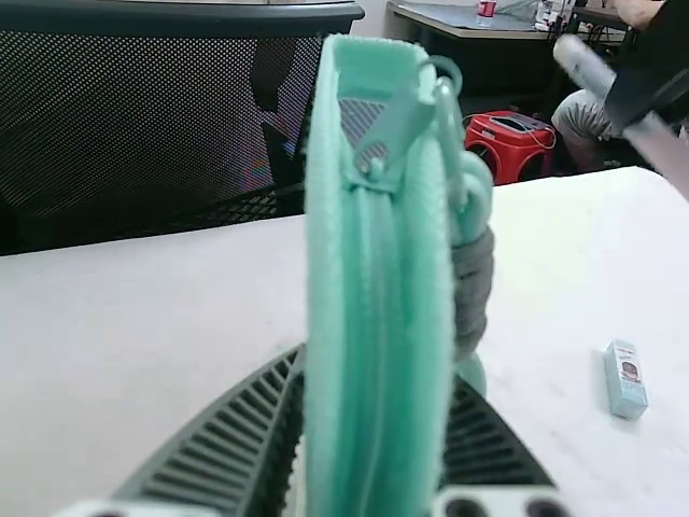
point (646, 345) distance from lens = 31.9cm
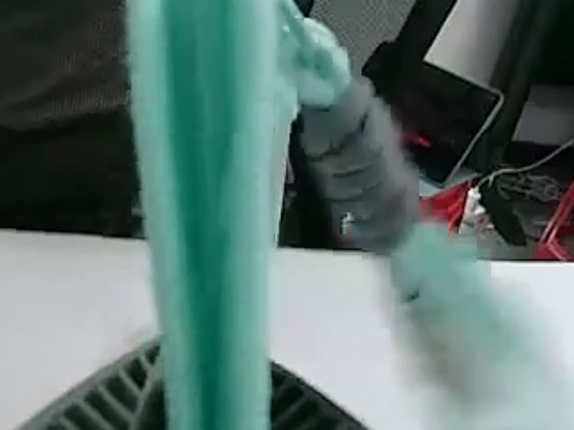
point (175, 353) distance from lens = 9.5cm
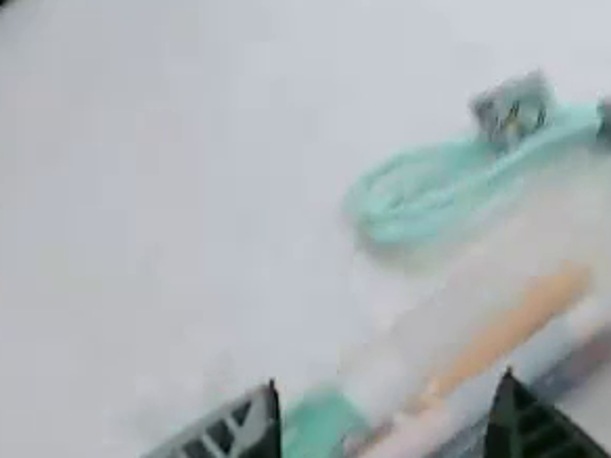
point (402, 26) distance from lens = 37.8cm
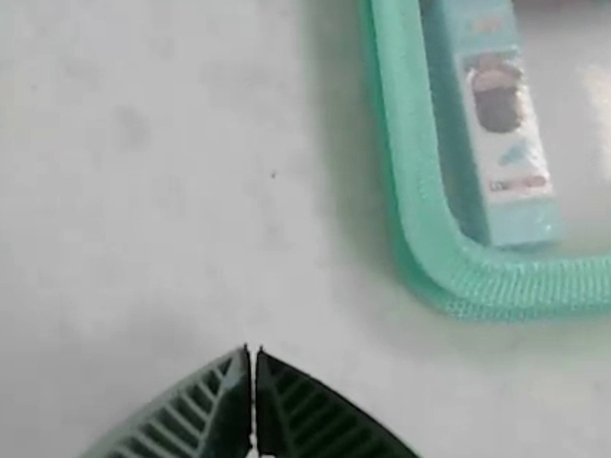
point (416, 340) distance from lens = 19.0cm
